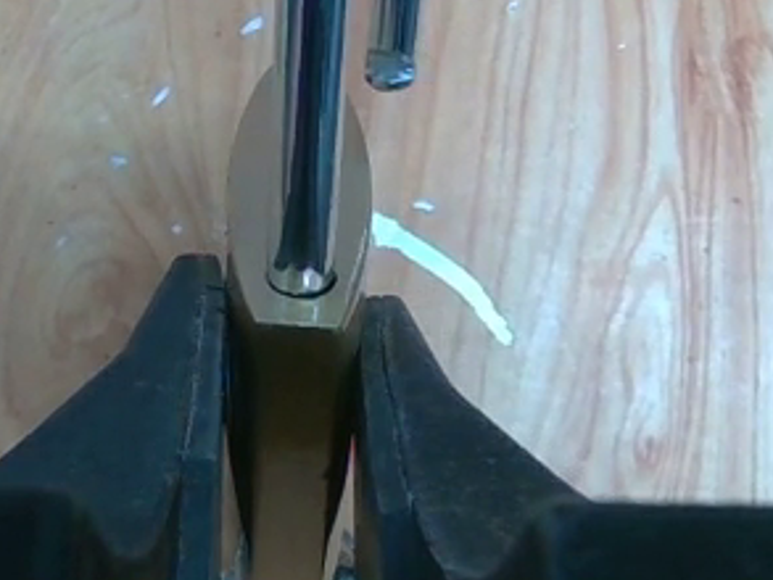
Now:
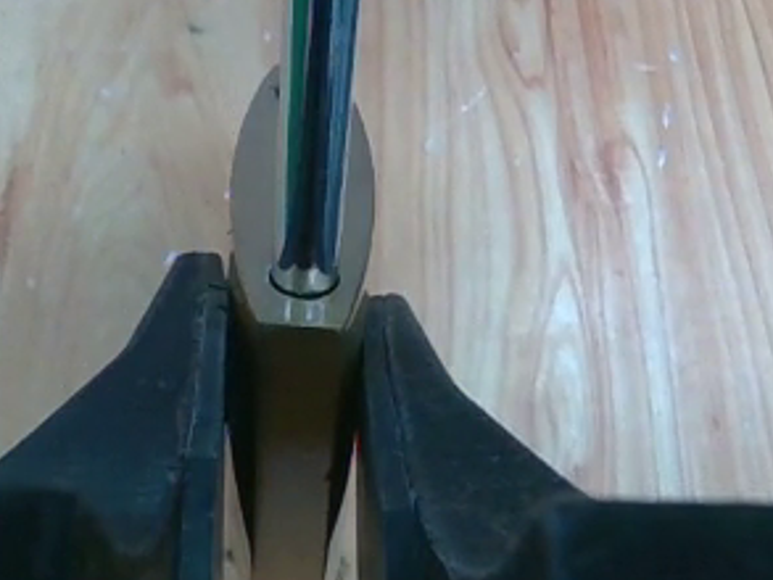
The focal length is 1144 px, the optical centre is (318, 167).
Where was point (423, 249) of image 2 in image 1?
[487, 133]
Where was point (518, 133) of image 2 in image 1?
[628, 10]
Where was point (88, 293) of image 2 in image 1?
[48, 125]
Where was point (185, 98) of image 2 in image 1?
out of view
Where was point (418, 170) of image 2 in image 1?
[493, 36]
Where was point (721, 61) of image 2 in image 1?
out of view
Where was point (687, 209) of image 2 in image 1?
out of view
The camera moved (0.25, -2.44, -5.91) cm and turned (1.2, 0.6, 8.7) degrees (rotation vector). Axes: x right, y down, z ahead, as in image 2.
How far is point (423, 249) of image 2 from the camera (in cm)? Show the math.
Same point in image 1: (487, 133)
Lens distortion: small
Without the rotation = (487, 133) rotated by (-1.2, -0.6, -8.7) degrees = (469, 133)
Shift in y = 133 - 249 = -116 px
Pixels from centre = 133 - 167 = -34 px
Depth = (focal length * move down - pixels from centre * move ahead) / shift = (1144 * (-2.44) - (-34) * (-5.91)) / (-116) = (-2791.36 - 200.94) / (-116) = -2992.3 / (-116) = 25.8 cm
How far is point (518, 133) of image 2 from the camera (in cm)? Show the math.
Same point in image 1: (628, 10)
Lens distortion: small
Without the rotation = (628, 10) rotated by (-1.2, -0.6, -8.7) degrees = (589, -9)
Shift in y = -9 - 133 = -142 px
Pixels from centre = -9 - 167 = -176 px
Depth = (focal length * move down - pixels from centre * move ahead) / shift = (1144 * (-2.44) - (-176) * (-5.91)) / (-142) = (-2791.36 - 1040.16) / (-142) = -3831.52 / (-142) = 27.0 cm
